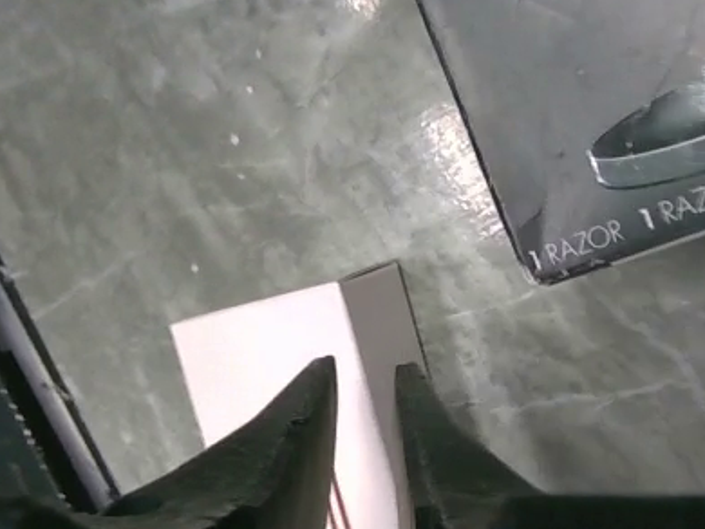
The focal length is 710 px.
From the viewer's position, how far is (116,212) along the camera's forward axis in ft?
0.81

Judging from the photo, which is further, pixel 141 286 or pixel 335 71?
pixel 141 286

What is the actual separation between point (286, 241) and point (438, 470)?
137 mm

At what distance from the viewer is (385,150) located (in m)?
0.20

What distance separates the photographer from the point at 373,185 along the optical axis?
0.20 meters

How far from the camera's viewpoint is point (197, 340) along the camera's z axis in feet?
0.63

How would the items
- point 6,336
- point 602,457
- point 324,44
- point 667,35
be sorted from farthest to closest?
point 6,336 → point 324,44 → point 602,457 → point 667,35

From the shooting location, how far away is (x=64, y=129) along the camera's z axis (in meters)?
0.25

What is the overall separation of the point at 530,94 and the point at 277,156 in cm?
10.5

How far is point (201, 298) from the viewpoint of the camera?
0.766ft

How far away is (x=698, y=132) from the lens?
0.11 metres

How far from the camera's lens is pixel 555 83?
0.12 meters

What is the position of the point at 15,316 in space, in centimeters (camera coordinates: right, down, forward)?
(-13.1, 2.1, 28.1)

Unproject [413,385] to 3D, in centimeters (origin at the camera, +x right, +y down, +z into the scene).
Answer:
(1.1, 2.1, 12.2)

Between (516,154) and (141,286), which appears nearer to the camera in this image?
(516,154)

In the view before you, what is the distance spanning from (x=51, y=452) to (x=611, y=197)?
24.4cm
